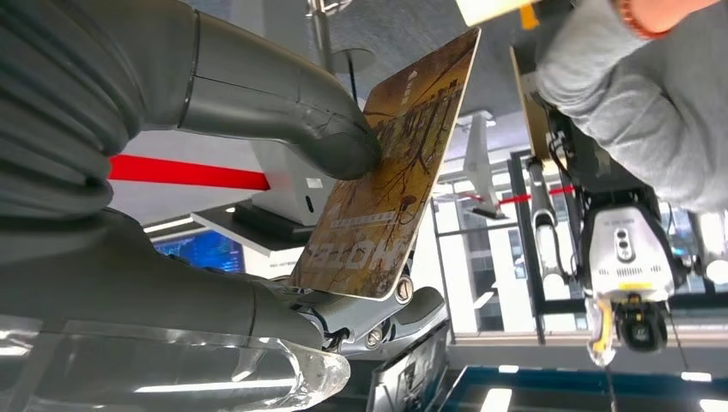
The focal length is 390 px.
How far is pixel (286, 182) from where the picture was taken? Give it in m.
1.157 metres
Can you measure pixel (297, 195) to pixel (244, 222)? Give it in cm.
17.6 centimetres
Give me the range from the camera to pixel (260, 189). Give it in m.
1.186 metres
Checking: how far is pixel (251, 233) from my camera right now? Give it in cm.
107.0 centimetres
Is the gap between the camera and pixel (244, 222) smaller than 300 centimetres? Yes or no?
yes
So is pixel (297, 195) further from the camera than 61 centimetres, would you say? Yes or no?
yes
